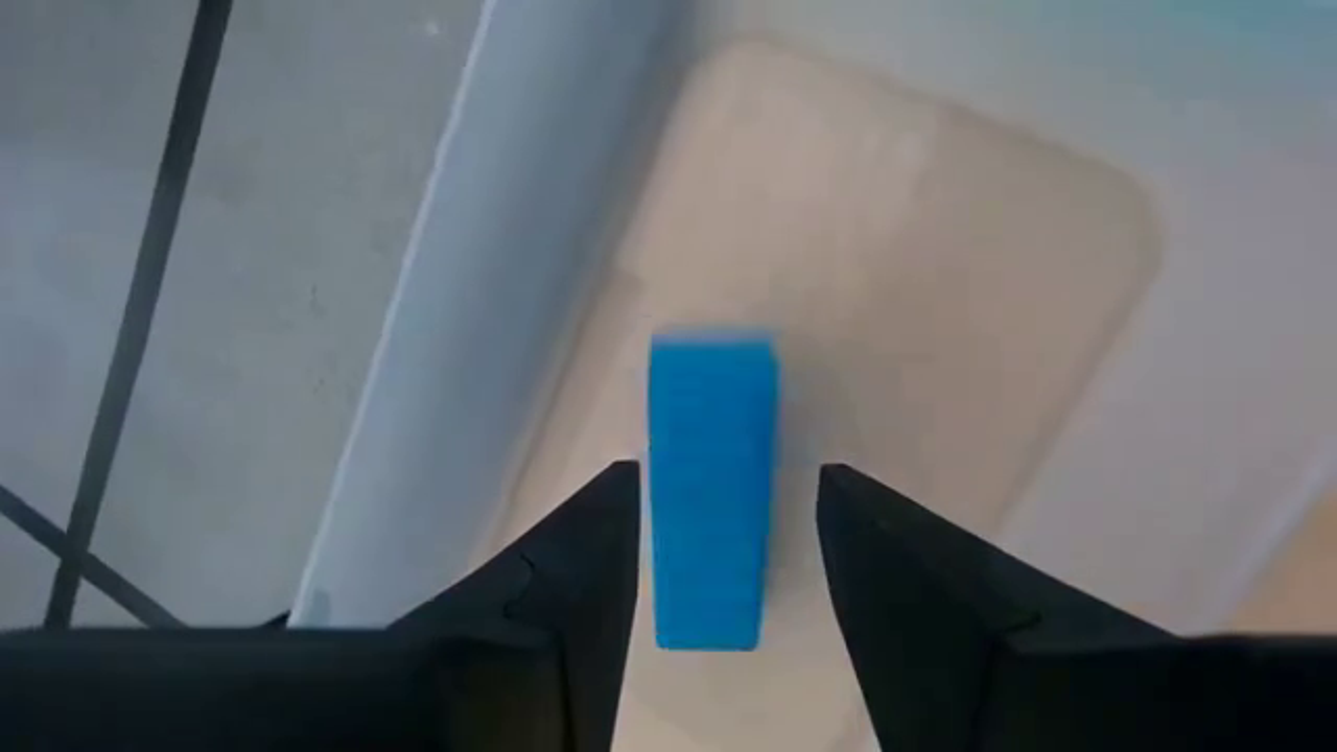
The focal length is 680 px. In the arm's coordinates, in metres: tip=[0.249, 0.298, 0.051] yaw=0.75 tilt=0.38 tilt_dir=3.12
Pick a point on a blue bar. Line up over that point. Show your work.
Blue bar: at (711, 491)
Where the gripper would land: (761, 469)
Offset right in the picture ≈ -0.010 m
Offset up in the picture ≈ -0.005 m
Picture right, in the arm's axes = (cos(yaw), sin(yaw)) = (cos(0.75), sin(0.75)) = (0.732, 0.682)
Picture up, in the arm's axes = (-sin(yaw), cos(yaw)) = (-0.682, 0.732)
Move = offset right × picture right + offset up × picture up = -0.010 × (0.732, 0.682) + (-0.005) × (-0.682, 0.732) = (-0.004, -0.010) m
New position = tip + move = (0.249, 0.298) + (-0.004, -0.010) = (0.245, 0.288) m
Distance to move = √((-0.004)² + (-0.010)²) = 0.011 m
Lined up to begin with (within 0.02 m)? 0.011 < 0.02, so yes
